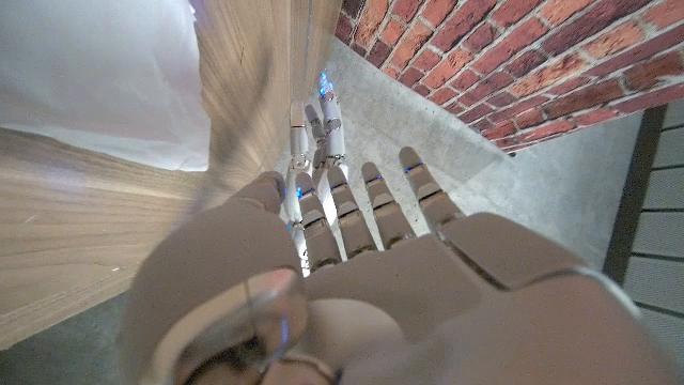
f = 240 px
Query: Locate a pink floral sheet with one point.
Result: No pink floral sheet in this image
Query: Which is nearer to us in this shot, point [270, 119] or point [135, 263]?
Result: point [135, 263]
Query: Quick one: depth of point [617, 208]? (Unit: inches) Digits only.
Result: 44.6
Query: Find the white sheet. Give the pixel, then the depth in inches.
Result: [97, 75], 5.1 inches
